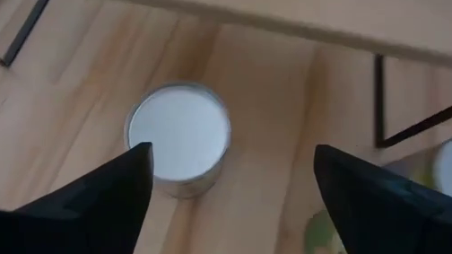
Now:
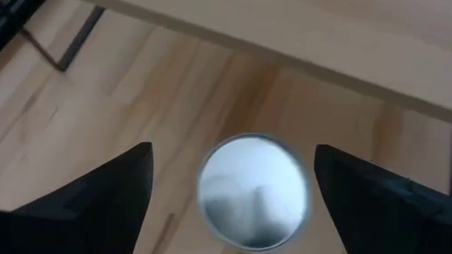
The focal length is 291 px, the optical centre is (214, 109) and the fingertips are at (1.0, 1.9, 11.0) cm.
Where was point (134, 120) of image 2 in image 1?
[82, 103]
